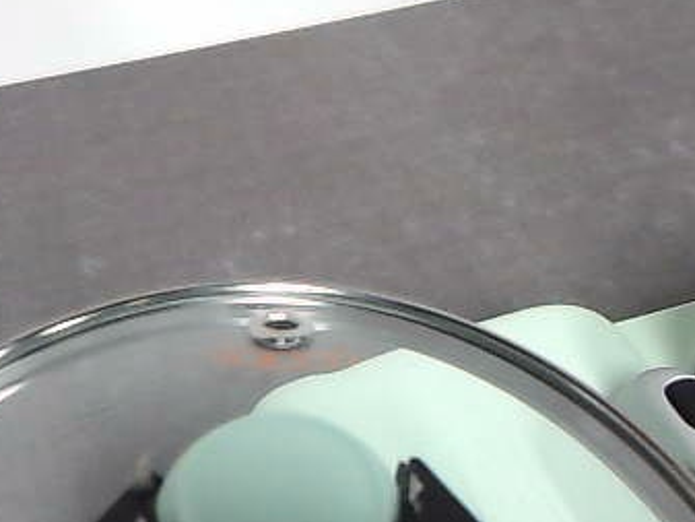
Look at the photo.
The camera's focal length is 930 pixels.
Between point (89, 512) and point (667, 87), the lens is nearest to point (89, 512).
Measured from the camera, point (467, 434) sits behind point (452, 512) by 7.0 cm.
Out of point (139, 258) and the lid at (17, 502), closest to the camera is the lid at (17, 502).
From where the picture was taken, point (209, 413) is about 17.1 cm away.
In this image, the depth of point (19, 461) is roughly 16.1 cm.
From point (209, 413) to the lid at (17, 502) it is 3.6 cm.
